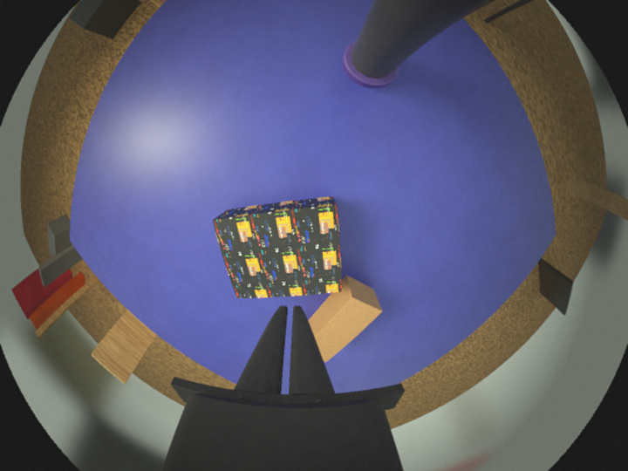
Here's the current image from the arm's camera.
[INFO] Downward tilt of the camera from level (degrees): 68
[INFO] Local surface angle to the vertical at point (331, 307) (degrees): 0
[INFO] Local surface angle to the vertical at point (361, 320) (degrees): 90
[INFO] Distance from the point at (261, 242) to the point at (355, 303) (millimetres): 183
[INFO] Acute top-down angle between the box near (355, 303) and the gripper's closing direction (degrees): 60
